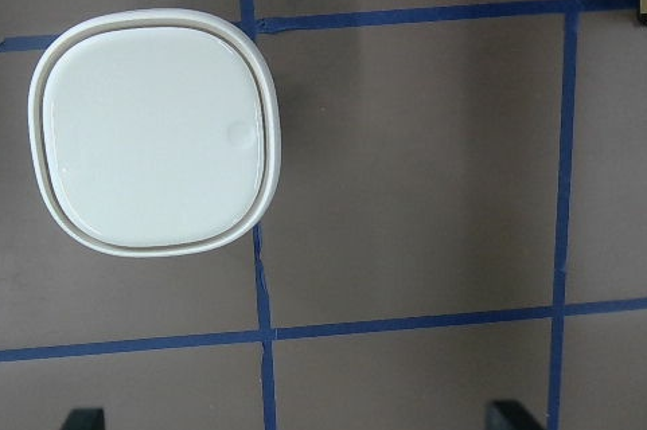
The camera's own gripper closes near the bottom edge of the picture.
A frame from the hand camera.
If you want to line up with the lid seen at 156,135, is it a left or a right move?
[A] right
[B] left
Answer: [B] left
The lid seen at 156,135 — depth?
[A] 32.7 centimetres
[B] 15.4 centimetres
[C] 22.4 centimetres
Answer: [A] 32.7 centimetres
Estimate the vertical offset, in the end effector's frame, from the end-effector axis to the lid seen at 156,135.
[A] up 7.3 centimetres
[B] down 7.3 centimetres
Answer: [A] up 7.3 centimetres
